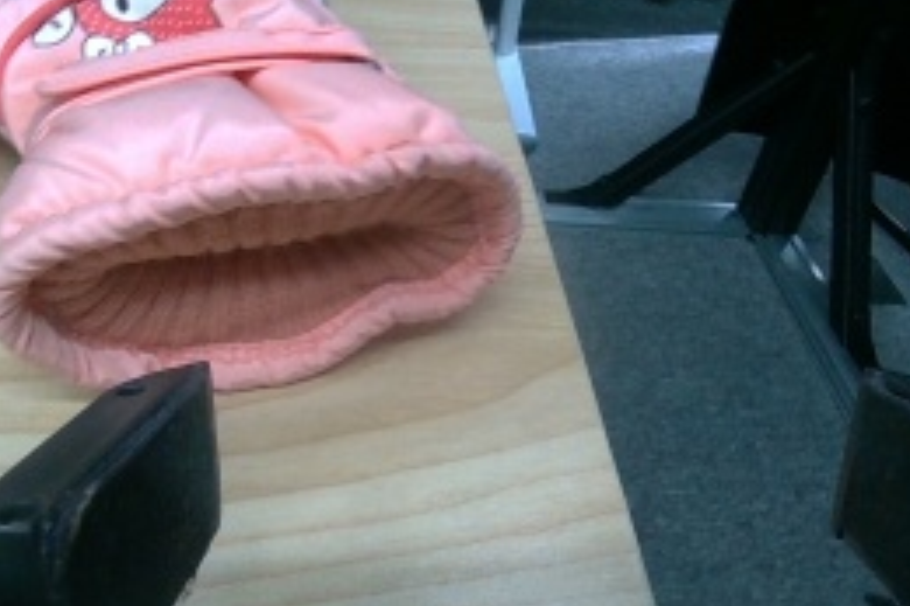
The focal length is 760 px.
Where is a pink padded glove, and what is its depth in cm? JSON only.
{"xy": [253, 208], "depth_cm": 13.6}
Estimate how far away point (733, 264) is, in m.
1.251
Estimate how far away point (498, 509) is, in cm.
14.6
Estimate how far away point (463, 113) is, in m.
0.249
